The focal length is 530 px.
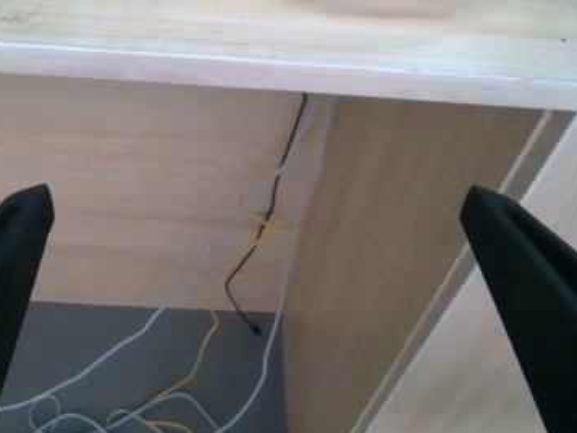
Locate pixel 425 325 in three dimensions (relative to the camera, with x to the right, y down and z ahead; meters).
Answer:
(0.129, 0.106, 0.530)

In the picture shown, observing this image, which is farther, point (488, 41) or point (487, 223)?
point (488, 41)

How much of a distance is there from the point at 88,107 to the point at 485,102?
701mm

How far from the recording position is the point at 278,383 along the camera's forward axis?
3.868ft

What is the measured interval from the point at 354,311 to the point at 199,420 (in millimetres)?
551

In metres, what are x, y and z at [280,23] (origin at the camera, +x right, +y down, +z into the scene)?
(-0.007, -0.126, 0.351)

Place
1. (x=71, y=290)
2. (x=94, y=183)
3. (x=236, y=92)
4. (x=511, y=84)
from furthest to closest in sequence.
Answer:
(x=71, y=290) → (x=94, y=183) → (x=236, y=92) → (x=511, y=84)

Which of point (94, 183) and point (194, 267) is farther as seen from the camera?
point (194, 267)

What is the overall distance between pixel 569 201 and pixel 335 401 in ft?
1.620

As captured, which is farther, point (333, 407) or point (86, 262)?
point (86, 262)

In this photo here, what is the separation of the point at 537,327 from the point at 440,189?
1.343 ft

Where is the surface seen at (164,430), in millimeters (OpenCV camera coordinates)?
(-262, 448, 1074)

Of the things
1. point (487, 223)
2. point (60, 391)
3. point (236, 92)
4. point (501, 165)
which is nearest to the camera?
point (487, 223)

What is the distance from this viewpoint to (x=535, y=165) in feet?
1.295

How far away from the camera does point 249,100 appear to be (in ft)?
2.898

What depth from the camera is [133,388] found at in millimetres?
1114

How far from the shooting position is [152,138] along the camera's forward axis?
36.10 inches

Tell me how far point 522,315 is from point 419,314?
438 mm

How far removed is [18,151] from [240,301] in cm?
59.2

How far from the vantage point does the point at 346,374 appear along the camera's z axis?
2.481 ft

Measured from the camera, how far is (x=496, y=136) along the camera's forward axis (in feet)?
1.399

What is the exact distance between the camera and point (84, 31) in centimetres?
31.3

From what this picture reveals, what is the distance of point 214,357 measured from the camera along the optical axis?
3.892 ft
